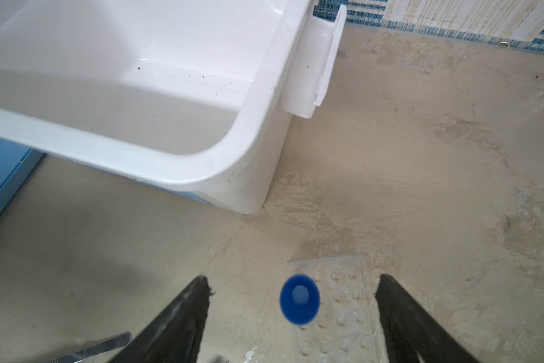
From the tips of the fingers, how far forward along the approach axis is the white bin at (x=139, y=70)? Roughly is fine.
~32 cm
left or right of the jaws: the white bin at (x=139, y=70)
left
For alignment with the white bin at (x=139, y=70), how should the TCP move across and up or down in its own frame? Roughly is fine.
left: 24 cm / up: 6 cm
